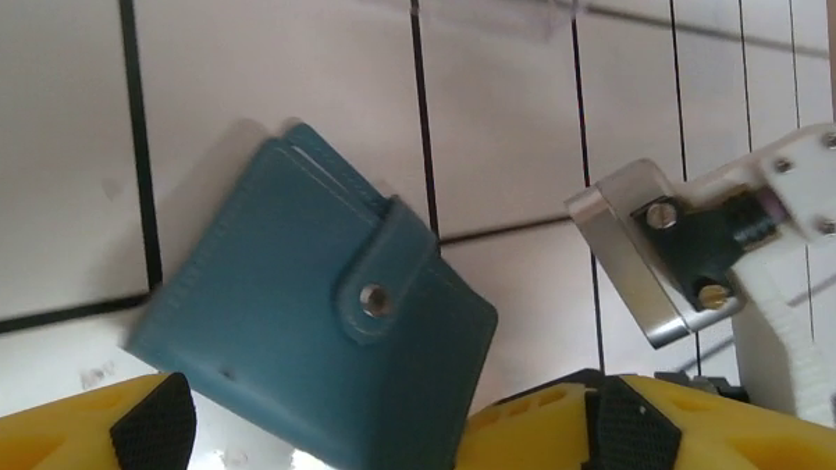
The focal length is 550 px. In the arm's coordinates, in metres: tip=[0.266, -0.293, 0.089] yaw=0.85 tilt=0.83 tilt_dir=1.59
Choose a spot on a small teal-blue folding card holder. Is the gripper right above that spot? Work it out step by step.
Small teal-blue folding card holder: pixel (310, 334)
Where the gripper would land: (246, 343)
Error right in the image ~ 0.018 m
Error up in the image ~ 0.000 m
Image right, in the arm's axes = (cos(yaw), sin(yaw)) = (cos(0.85), sin(0.85)) = (0.660, 0.751)
Image up, in the arm's axes = (-sin(yaw), cos(yaw)) = (-0.751, 0.660)
Move = error right * image right + error up * image up = 0.018 * (0.660, 0.751) + 0.000 * (-0.751, 0.660) = (0.012, 0.014) m
Goal = tip + move = (0.266, -0.293) + (0.012, 0.014) = (0.278, -0.279) m
Distance to move = sqrt(0.012**2 + 0.014**2) = 0.018 m
Lined up (within 0.02 m)? 0.018 < 0.02, so yes
